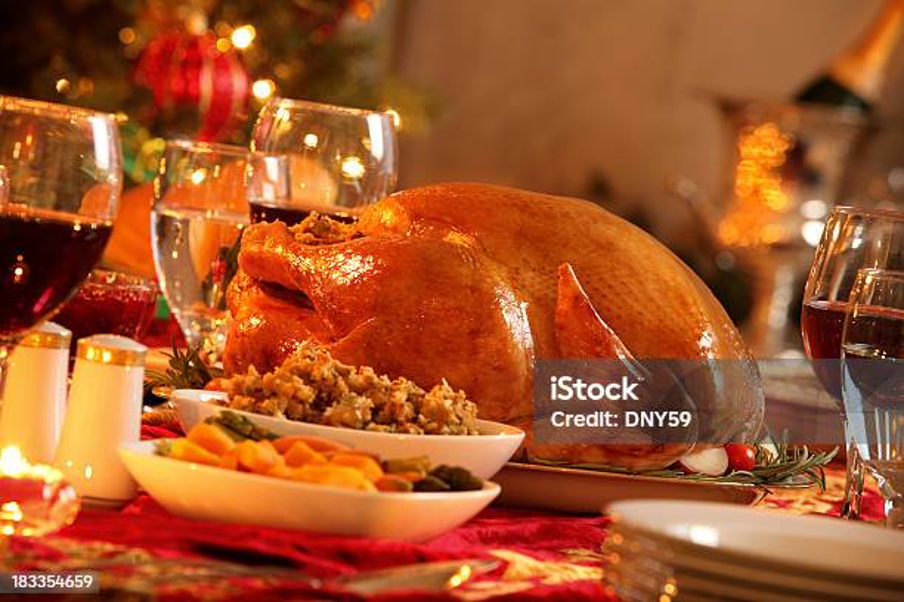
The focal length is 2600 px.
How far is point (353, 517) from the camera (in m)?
1.334
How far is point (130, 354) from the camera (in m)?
1.430
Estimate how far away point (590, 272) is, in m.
1.711
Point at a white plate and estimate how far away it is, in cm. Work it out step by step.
Location: (297, 499)
Edge pixels: (132, 475), (483, 508)
Span in the image = sqrt((483 - 132)^2 + (508 - 475)^2) = 353 px
Real span: about 18.1 cm
Distance = focal length * real span / span in the image = 2600 * 18.1 / 353 = 133.3 cm
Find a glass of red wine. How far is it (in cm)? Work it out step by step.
Location: (833, 295)
Edge pixels: (842, 514), (851, 207)
Span in the image = sqrt((851 - 842)^2 + (514 - 207)^2) = 307 px
Real span: about 19.8 cm
Distance = focal length * real span / span in the image = 2600 * 19.8 / 307 = 167.7 cm
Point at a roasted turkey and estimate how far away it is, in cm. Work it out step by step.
Location: (486, 303)
Edge pixels: (242, 267), (739, 338)
Span in the image = sqrt((739 - 242)^2 + (338 - 267)^2) = 502 px
Real span: about 32.3 cm
Distance = focal length * real span / span in the image = 2600 * 32.3 / 502 = 167.3 cm
